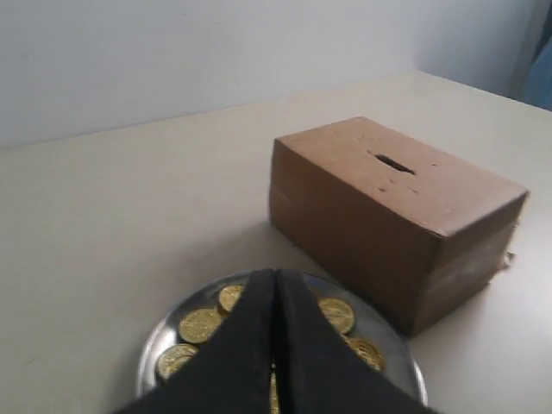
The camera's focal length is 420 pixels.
> How far away does the spot at column 337, row 164 sit from the point where this was shot in millimetres? Return JSON.
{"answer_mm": 384}
> For the log: distance between the spot at column 337, row 164 and the spot at column 285, row 52 in millimetres? Return JSON.
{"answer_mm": 485}
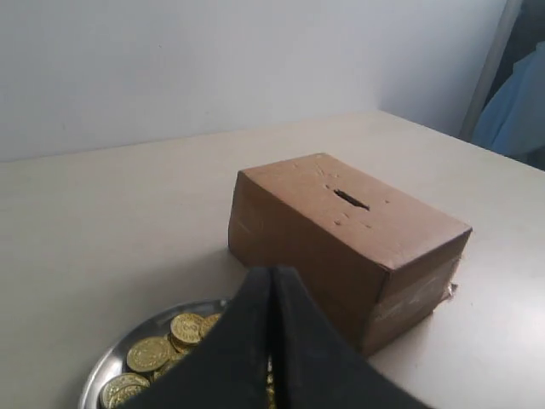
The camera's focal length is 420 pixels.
> How far away does the spot at column 26, row 133 sit from the point where this was shot in millimetres? Return JSON.
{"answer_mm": 618}
> For the log: distance between the spot at column 310, row 40 and the spot at column 250, row 142 in millimetres? Return JSON.
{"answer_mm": 251}
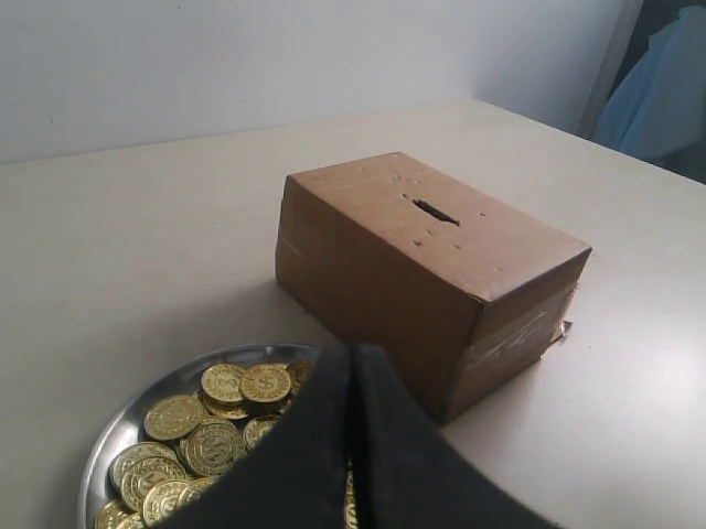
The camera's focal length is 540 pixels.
> How far away does the spot at column 174, row 89 sit from the point where this was shot in millimetres? Return JSON.
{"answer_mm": 694}
> For the log: distance between the spot at column 641, row 279 and the spot at column 697, row 459 in millimetres? Return JSON.
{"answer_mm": 229}
